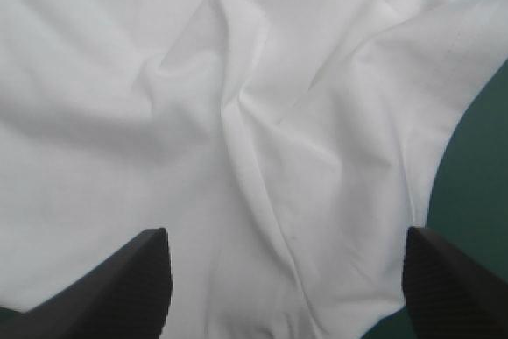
### Would you say the cloth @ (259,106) is left or right of the gripper?
Left

### How much more forward travel do the fingers need to be level with the cloth in meters? Round it.
0.10 m

